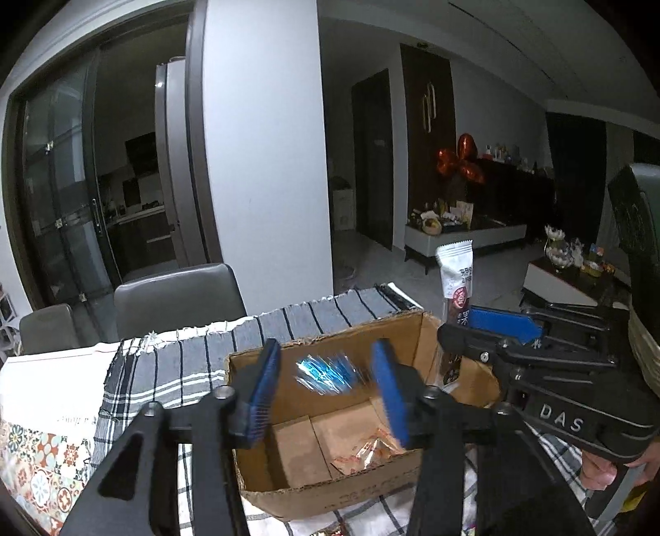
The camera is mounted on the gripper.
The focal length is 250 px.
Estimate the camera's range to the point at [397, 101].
It's about 197.0 centimetres away.
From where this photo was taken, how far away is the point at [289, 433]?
29.0 centimetres.
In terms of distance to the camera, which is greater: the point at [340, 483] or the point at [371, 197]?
My answer is the point at [371, 197].
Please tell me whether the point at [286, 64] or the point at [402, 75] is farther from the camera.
The point at [402, 75] is more distant.
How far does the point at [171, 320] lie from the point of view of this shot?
Maybe 53.7 centimetres.
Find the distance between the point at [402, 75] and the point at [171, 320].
263.6 centimetres or so.
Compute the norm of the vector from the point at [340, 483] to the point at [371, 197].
The distance is about 318.0 centimetres.
